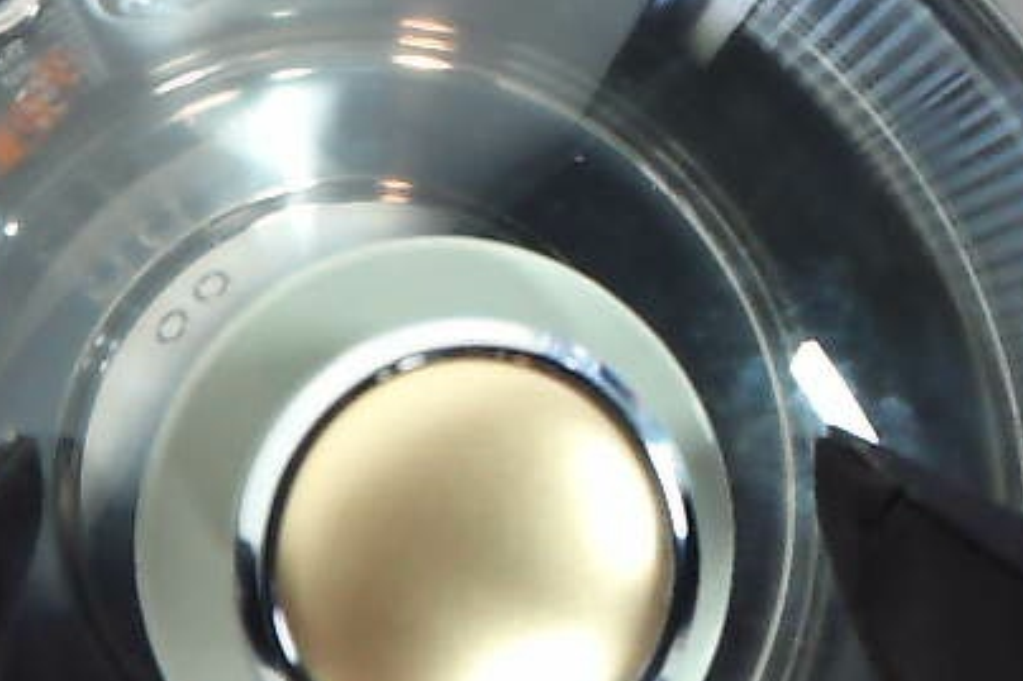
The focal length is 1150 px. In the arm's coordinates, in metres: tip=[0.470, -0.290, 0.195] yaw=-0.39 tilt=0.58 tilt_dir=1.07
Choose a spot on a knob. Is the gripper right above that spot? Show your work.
Knob: pixel (464, 550)
Where the gripper would land: (430, 469)
Error right in the image ≈ 0.002 m
Error up in the image ≈ -0.009 m
Image right, in the arm's axes = (cos(yaw), sin(yaw)) = (cos(-0.39), sin(-0.39)) = (0.925, -0.380)
Image up, in the arm's axes = (-sin(yaw), cos(yaw)) = (0.380, 0.925)
Move = error right × image right + error up × image up = 0.002 × (0.925, -0.380) + (-0.009) × (0.380, 0.925) = (-0.002, -0.009) m
New position = tip + move = (0.470, -0.290) + (-0.002, -0.009) = (0.468, -0.299) m
Length of the move = √((-0.002)² + (-0.009)²) = 0.009 m
Lined up (within 0.02 m)? 0.009 < 0.02, so yes
